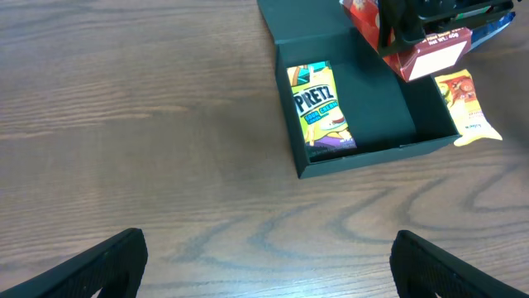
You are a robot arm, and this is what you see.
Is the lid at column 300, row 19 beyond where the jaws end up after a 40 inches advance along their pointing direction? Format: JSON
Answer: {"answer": false}
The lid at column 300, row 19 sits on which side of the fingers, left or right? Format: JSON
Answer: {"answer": "right"}
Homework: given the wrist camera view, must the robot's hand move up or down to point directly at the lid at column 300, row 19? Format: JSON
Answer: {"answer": "up"}
